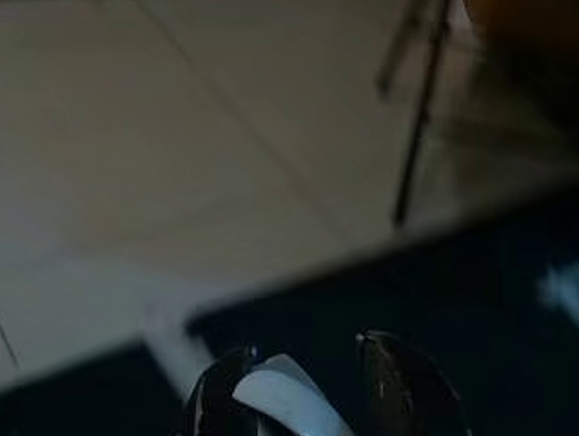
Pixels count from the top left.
### Checking: how far is the spot at x=57, y=247 from my camera right now (inches)? Reply in plain English.
Maybe 40.4 inches.

### How far from the camera would you say the spot at x=204, y=307 is (inches)? Reply in plain English.
Roughly 39.2 inches.

### How far away does the spot at x=436, y=387 sit from the point where this was shot (inches)? Reply in plain English.
Its depth is about 3.4 inches.

### What's the range from the camera to the spot at x=126, y=258 (inches)? Reply in plain English.
Close to 40.8 inches.

### What's the length of the vector from the spot at x=554, y=44 to the spot at x=57, y=247 (inches)? Reply in plain English.
Estimated: 27.6 inches.

### From where this photo was taken, how far away is the spot at x=554, y=44 (inches)? Reply in plain English.
36.2 inches from the camera.

### So how far away from us is the spot at x=253, y=329 in this picture (inches)? Reply in plain English.
Close to 38.3 inches.

